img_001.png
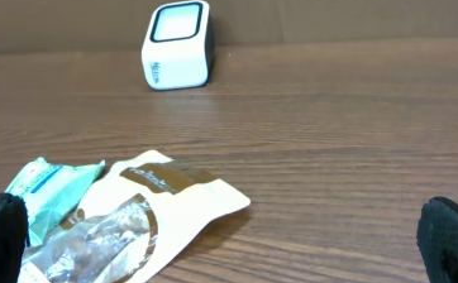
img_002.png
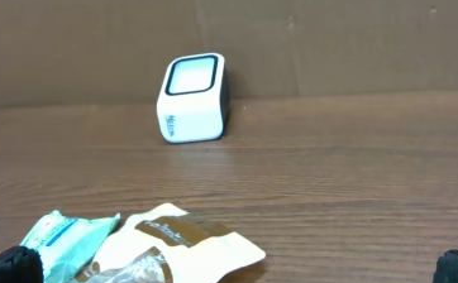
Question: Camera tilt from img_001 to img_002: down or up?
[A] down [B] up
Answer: B

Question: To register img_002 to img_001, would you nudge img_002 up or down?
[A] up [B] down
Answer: A

